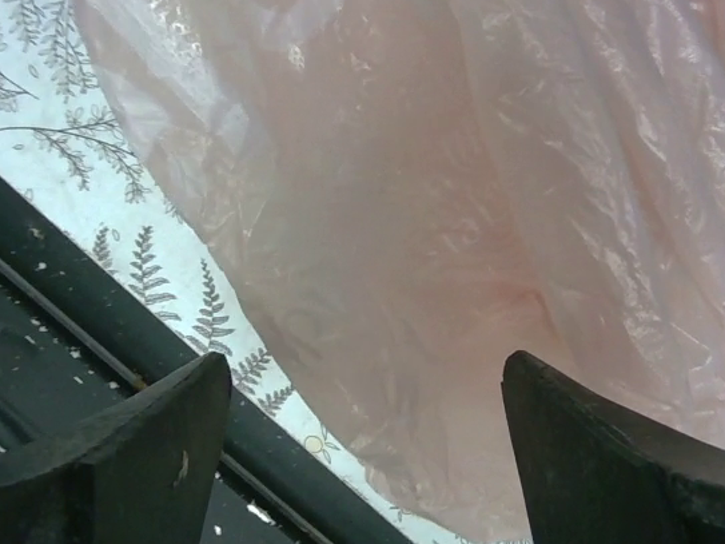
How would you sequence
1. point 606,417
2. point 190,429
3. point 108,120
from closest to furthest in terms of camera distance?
point 606,417 → point 190,429 → point 108,120

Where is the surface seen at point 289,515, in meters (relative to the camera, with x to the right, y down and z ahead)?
(-0.034, 0.112, 0.262)

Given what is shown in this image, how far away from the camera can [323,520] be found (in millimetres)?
262

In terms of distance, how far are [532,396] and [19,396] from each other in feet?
0.792

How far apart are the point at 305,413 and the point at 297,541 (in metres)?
0.061

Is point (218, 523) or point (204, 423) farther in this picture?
point (218, 523)

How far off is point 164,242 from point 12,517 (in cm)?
20.8

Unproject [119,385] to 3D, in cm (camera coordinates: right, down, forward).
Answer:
(-11.1, 5.2, 26.3)

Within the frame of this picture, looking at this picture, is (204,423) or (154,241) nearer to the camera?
(204,423)

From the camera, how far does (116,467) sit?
84mm

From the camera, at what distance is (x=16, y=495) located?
6.1 centimetres

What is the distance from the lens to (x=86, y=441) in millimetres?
86

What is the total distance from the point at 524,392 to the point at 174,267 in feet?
0.586

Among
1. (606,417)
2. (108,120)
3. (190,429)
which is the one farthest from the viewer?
(108,120)

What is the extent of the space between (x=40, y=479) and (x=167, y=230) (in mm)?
200

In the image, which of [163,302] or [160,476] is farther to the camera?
[163,302]

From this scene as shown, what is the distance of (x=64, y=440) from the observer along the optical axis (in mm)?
89

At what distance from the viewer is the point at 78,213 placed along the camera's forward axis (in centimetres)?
25.9

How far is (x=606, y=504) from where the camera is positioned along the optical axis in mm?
83

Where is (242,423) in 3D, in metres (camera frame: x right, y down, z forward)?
(-0.055, 0.069, 0.261)

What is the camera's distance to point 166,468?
0.103m

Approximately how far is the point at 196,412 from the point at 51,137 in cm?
19.3

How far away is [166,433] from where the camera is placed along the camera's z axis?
103mm
